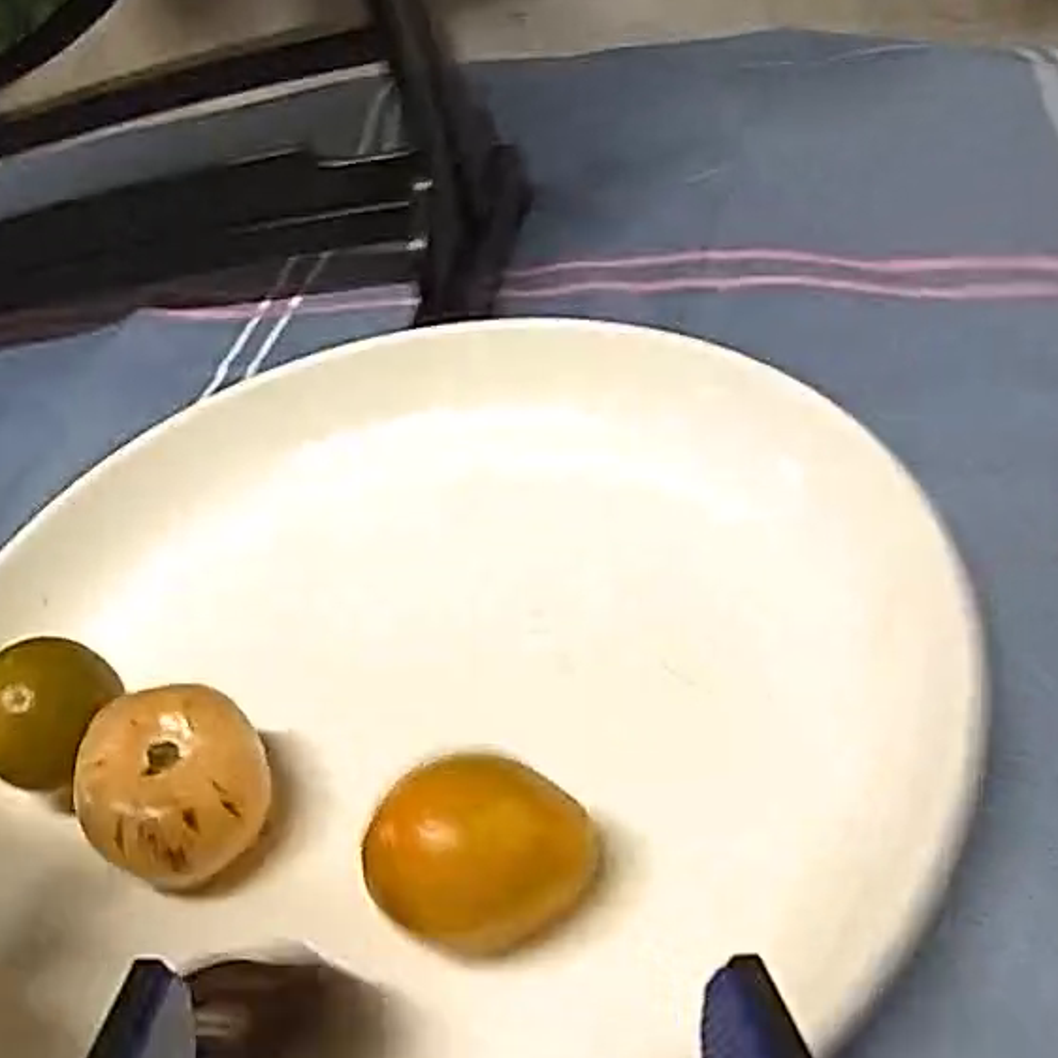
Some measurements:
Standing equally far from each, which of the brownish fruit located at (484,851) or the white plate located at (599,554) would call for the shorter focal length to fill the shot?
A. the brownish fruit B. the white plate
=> B
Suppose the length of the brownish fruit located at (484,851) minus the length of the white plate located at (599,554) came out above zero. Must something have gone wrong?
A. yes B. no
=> A
